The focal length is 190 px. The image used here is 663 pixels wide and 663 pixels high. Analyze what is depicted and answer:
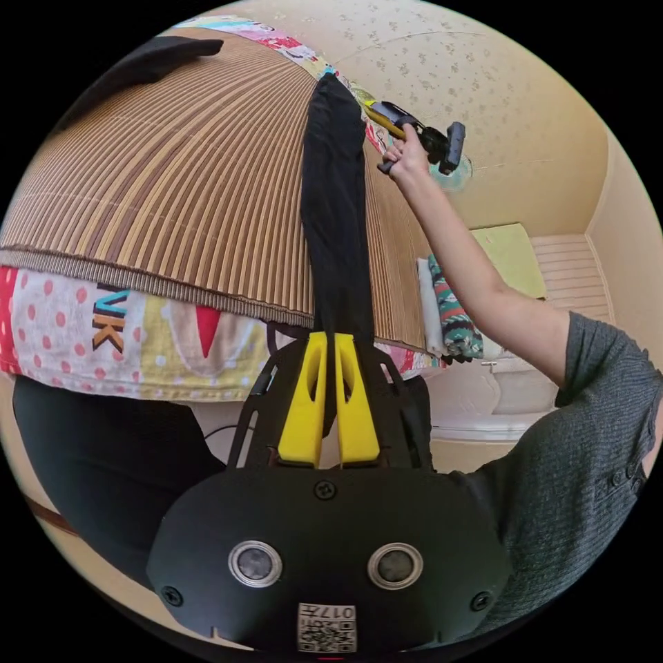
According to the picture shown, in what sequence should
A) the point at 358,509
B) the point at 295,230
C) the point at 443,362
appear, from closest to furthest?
the point at 358,509 < the point at 295,230 < the point at 443,362

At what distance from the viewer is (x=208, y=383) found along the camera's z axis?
0.509 ft

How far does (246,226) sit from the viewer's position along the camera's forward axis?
6.51 inches

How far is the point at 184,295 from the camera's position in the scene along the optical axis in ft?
0.38

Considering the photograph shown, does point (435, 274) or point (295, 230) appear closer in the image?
point (295, 230)

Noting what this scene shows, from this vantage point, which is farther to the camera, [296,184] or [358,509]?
[296,184]

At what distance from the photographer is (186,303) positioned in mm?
123

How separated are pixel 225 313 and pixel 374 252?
369 mm

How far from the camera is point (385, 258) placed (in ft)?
1.51

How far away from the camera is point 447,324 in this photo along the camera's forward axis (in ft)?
2.18

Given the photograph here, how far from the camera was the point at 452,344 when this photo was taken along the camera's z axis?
0.64 meters

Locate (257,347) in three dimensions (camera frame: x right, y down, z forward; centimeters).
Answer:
(-7.6, 0.9, 18.3)

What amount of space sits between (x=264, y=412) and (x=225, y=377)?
0.393 ft

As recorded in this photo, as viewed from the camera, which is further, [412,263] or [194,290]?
[412,263]

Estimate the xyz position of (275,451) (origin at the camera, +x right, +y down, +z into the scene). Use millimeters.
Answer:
(-21, 40, 61)

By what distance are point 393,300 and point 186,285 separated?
0.42 m

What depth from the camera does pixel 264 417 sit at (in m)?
0.07

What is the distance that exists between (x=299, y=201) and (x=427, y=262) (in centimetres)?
70.6

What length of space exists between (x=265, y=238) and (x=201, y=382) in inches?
6.16

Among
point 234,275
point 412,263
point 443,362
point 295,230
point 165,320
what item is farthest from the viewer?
point 443,362

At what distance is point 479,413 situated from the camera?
2.22 m

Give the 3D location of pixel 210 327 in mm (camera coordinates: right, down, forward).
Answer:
(-102, -10, 141)

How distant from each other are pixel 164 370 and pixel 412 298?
667 mm
